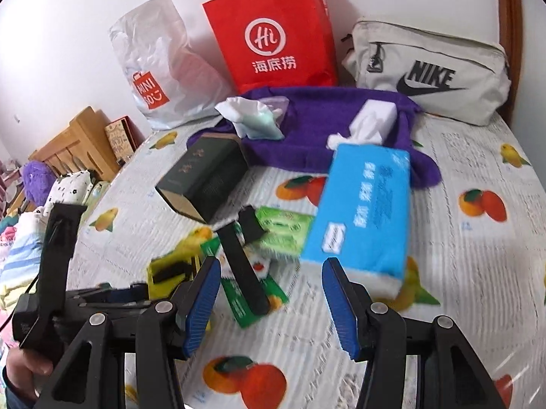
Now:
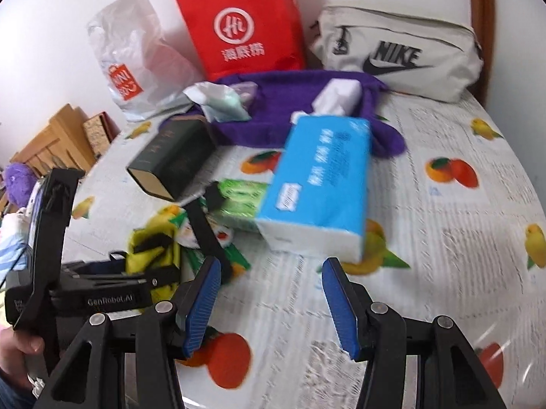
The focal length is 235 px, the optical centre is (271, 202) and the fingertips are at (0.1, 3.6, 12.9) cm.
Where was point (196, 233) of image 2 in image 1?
[231, 262]
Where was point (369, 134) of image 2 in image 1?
[409, 167]
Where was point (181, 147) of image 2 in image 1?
[214, 169]
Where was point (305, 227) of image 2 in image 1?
[350, 270]
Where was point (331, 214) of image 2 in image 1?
[376, 259]
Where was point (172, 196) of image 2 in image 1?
[204, 218]
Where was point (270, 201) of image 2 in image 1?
[314, 239]
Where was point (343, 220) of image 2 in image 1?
[386, 263]
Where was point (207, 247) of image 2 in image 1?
[240, 275]
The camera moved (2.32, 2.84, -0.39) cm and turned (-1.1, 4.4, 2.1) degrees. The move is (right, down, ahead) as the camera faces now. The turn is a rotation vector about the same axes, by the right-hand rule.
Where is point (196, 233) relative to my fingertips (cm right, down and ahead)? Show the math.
In image 1: (231, 262)
Lens distortion: small
With the camera's turn undone = (231, 262) rotated by (1.1, -4.4, -2.1) degrees = (215, 260)
Shift in y = 260 - 233 = 27 px
Pixels from centre = 260 - 202 = 58 px
Depth = (focal length · move down - pixels from centre · move ahead) / shift = (235 · 2.84 - 58 · (-0.39)) / 27 = (667.4 - (-22.62)) / 27 = 690.02 / 27 = 25.6 cm
Right of the camera ≈ -8.5 cm
Down from the camera ≈ 3.5 cm
From the fingertips = (right, down, depth) - fingertips = (-8.5, 3.5, 25.6) - (0.1, 3.6, 12.9) = (-8.6, -0.1, 12.7) cm
Would the fingertips close on that exact spot? no
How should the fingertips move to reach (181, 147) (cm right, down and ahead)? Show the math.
In image 1: (214, 169)
Lens distortion: too large to triangulate
Depth by eye ≈ 29.5 cm
Right of the camera ≈ -12.2 cm
Down from the camera ≈ -7.4 cm
From the fingertips = (right, down, depth) - fingertips = (-12.2, -7.4, 29.5) - (0.1, 3.6, 12.9) = (-12.3, -11.0, 16.6) cm
Would the fingertips close on that exact spot? no
